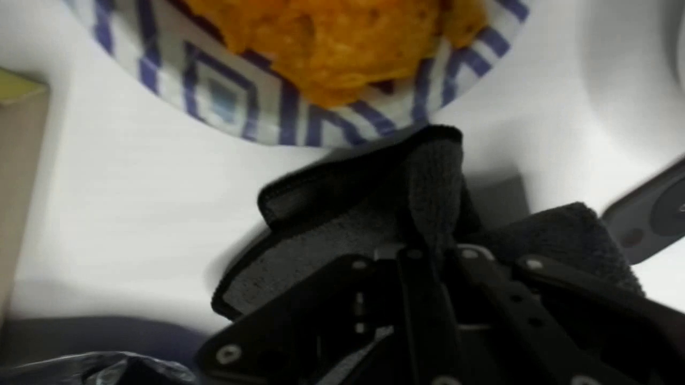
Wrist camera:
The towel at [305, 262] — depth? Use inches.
7.2 in.

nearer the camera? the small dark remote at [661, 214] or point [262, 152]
Point [262, 152].

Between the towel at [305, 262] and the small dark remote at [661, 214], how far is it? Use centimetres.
19.2 cm.

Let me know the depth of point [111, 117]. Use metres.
0.153 m.

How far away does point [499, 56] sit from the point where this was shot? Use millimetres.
127 mm.

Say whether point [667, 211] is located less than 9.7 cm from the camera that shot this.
No.

